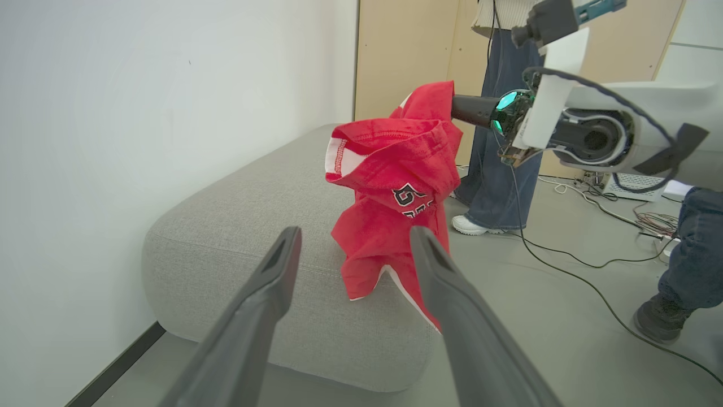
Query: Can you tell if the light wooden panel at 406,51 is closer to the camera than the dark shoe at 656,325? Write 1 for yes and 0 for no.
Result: 0
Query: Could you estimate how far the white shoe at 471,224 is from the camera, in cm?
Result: The white shoe at 471,224 sits about 110.8 centimeters away.
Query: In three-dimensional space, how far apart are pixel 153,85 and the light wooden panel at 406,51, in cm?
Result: ~150.4 centimeters
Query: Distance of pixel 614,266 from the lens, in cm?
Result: That's 98.9 centimeters.
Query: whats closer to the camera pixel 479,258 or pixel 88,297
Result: Pixel 88,297, it seems.
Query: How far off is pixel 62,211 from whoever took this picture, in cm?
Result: The depth is 42.2 centimeters.
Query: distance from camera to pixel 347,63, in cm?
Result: Approximately 156.9 centimeters.
